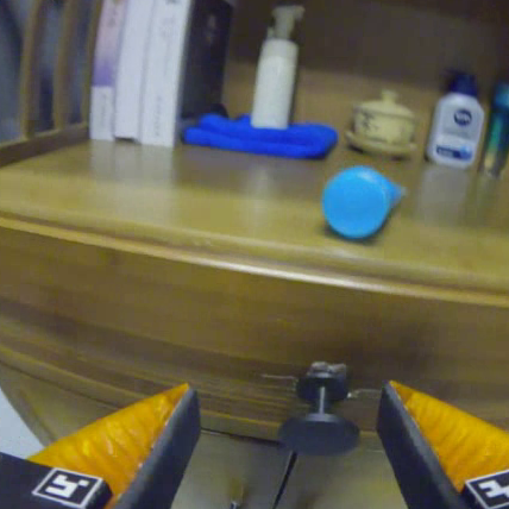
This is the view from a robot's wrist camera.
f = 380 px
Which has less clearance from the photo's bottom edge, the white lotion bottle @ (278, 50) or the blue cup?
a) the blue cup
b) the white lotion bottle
a
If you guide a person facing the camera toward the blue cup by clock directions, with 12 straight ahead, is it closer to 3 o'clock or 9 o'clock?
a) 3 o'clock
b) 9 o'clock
b
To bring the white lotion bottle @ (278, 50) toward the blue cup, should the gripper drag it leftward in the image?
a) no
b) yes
a
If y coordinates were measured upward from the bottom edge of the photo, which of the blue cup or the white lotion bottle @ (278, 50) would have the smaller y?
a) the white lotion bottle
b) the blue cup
b
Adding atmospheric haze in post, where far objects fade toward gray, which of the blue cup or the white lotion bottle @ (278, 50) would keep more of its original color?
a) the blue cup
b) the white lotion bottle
a
